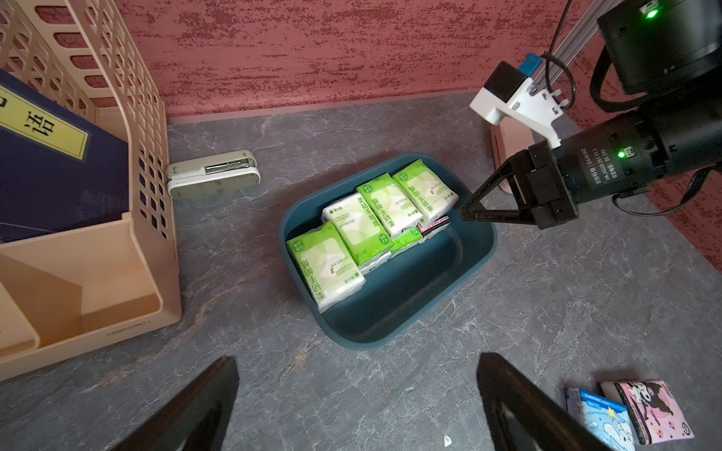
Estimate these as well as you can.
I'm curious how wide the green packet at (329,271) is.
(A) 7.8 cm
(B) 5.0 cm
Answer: B
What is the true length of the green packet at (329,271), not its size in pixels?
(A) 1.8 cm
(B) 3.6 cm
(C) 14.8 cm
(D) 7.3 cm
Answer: D
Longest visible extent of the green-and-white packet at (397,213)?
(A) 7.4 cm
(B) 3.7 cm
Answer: A
